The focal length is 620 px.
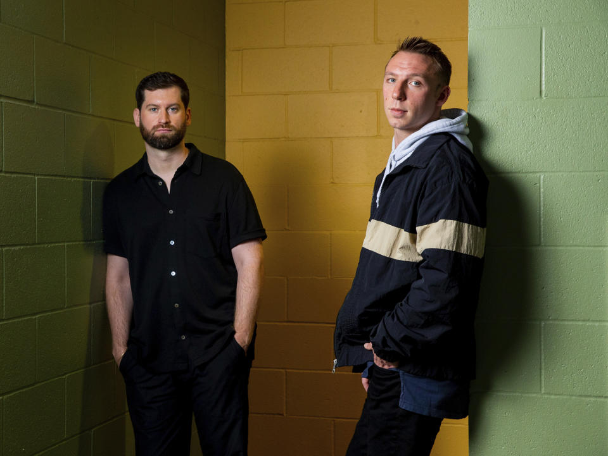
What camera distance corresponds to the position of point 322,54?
3402mm

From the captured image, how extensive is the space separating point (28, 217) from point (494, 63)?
1.60m

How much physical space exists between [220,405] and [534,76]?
5.23 feet

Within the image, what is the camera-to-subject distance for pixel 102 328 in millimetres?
2539

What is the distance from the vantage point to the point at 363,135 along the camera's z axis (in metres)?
3.36

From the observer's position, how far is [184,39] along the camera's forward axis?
3184 mm

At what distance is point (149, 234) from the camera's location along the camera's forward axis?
7.82 feet

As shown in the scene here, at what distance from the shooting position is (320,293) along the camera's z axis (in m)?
3.44

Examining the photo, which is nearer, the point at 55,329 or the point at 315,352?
the point at 55,329

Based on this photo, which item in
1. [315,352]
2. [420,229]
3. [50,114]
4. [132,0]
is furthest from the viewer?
[315,352]

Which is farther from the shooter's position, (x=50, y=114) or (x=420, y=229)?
(x=50, y=114)

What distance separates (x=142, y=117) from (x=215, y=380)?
3.45 ft

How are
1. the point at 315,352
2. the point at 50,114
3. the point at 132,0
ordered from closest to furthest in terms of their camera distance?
the point at 50,114 → the point at 132,0 → the point at 315,352

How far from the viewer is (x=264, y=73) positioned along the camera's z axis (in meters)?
3.48

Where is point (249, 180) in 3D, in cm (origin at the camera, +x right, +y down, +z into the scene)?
(-31, -27, 351)

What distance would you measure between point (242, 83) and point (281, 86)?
0.79 ft

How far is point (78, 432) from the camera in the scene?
238 cm

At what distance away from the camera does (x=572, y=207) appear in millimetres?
1837

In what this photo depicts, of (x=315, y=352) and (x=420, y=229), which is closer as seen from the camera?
(x=420, y=229)

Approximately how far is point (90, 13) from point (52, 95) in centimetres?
42

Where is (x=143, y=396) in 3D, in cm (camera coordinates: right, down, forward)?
(-62, 65, 236)

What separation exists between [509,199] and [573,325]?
42 centimetres

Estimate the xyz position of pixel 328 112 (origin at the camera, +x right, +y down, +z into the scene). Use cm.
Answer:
(13, -64, 340)
